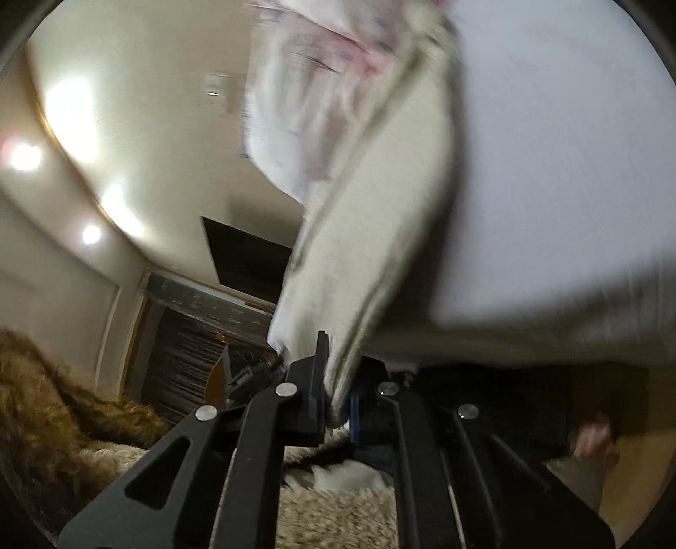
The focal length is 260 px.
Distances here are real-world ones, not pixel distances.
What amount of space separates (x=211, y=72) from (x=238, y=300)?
2.895 meters

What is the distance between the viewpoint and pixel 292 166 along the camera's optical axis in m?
0.643

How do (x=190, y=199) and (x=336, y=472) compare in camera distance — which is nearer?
(x=336, y=472)

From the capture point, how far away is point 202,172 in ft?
3.351

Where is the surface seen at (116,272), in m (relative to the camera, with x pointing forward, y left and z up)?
(2.124, 2.454, 0.054)

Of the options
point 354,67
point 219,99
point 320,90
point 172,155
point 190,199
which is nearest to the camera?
point 354,67

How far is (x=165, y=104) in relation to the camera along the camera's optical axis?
639 mm

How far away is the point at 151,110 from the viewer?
65.9 cm

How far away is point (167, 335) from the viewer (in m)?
3.374

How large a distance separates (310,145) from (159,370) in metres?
4.436

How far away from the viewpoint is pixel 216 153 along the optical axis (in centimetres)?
89.2

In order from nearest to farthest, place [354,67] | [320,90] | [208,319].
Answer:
[354,67] → [320,90] → [208,319]

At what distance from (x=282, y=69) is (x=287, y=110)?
10.4 cm

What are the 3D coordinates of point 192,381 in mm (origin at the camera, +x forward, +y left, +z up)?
(3558, 2392, -1727)

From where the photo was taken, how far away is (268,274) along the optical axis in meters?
1.581

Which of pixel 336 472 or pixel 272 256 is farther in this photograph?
pixel 272 256

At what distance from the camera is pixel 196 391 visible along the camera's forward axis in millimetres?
3591

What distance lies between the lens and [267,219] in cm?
129.4

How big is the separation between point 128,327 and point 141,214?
198.8 centimetres

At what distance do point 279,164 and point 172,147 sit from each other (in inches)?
25.35

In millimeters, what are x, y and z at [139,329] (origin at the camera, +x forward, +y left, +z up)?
(2785, 2735, -729)

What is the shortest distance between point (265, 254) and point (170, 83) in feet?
3.089

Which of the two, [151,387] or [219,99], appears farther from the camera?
[151,387]
